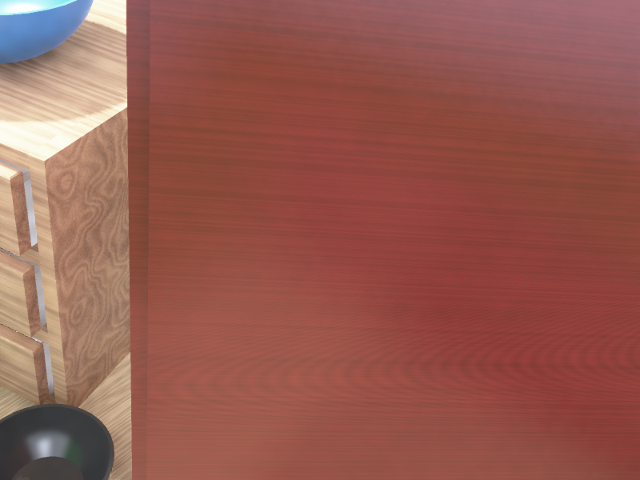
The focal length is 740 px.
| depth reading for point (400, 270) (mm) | 355 |
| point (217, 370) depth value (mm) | 387 |
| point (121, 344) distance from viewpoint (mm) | 699 |
